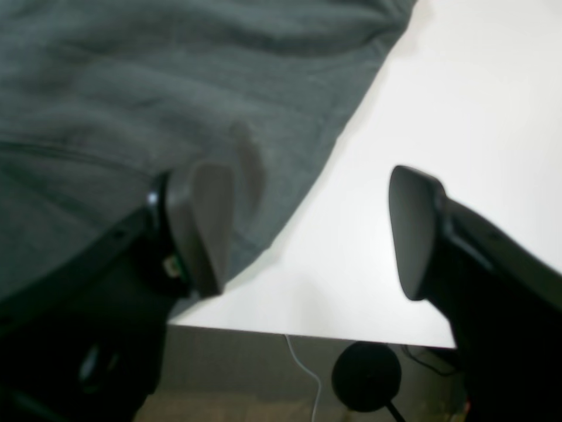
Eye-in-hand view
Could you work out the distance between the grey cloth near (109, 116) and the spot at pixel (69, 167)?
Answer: 3.0 cm.
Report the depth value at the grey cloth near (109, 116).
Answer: 15.9 cm.
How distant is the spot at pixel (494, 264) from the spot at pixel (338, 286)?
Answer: 12.2 cm.
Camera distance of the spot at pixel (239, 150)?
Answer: 16.6 cm.
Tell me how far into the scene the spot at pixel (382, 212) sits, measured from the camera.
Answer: 18.0 cm.
